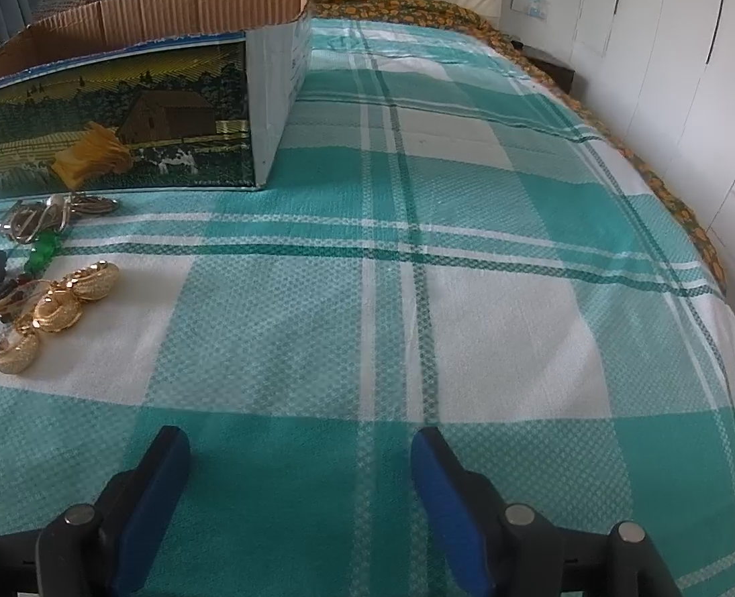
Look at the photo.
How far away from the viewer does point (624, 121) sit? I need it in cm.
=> 185.1 centimetres.
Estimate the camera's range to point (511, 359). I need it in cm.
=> 15.3 centimetres.
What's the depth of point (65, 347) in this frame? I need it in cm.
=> 12.8 centimetres.
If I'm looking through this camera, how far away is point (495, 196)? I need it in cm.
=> 23.0 centimetres.
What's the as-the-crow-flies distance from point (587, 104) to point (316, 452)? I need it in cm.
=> 281.1 centimetres.
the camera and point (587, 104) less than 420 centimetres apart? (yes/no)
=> Yes.
